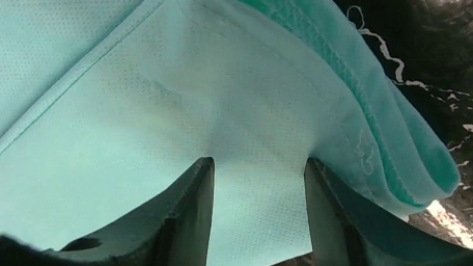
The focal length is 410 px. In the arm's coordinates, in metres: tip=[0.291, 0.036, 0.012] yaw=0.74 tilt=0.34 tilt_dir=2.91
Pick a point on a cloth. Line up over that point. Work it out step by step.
Cloth: at (121, 35)
Where the gripper would land: (260, 162)
Gap right in the image ≈ -0.046 m
Gap up in the image ≈ 0.047 m
Image right, in the arm's axes = (cos(yaw), sin(yaw)) = (cos(0.74), sin(0.74)) = (0.738, 0.674)
Image up, in the arm's axes = (-sin(yaw), cos(yaw)) = (-0.674, 0.738)
Move = gap right × image right + gap up × image up = -0.046 × (0.738, 0.674) + 0.047 × (-0.674, 0.738) = (-0.066, 0.004) m
New position = tip + move = (0.291, 0.036) + (-0.066, 0.004) = (0.225, 0.040) m
Length of the move = √((-0.066)² + 0.004²) = 0.066 m
Lined up to begin with (within 0.02 m)? 0.066 ≥ 0.02, so no
